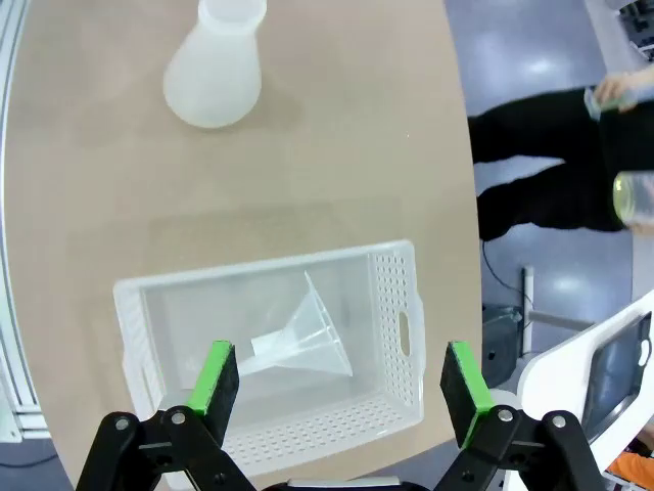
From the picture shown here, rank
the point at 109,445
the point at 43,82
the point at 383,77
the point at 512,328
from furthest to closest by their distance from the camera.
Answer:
the point at 512,328, the point at 383,77, the point at 43,82, the point at 109,445

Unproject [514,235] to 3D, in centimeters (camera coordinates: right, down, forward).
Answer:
(98.1, -7.4, 180.6)

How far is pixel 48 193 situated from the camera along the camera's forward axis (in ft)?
0.991

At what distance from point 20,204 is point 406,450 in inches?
22.67

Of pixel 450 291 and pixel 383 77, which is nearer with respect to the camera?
pixel 383 77

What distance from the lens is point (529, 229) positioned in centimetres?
185.8

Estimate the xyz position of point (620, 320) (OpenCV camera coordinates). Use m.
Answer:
(0.729, 0.178, 0.715)

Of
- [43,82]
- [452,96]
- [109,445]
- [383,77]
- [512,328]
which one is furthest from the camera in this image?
[512,328]

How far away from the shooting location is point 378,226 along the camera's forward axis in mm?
442

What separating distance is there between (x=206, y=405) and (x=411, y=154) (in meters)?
0.419

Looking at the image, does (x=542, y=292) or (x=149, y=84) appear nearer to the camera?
(x=149, y=84)

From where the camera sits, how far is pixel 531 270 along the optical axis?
1.806m

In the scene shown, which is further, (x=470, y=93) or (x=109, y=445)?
(x=470, y=93)

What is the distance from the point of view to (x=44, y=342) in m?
0.300

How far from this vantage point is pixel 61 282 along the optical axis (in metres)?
0.310

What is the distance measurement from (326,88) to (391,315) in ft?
0.905

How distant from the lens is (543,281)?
1.911 m

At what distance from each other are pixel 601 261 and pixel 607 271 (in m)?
0.149

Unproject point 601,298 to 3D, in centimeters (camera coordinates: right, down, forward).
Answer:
(201.9, 36.0, 222.6)

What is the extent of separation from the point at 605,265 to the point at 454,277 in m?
2.575

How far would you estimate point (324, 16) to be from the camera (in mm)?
408

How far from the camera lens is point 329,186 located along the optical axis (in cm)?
41.7

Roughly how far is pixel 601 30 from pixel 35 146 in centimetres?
388.8
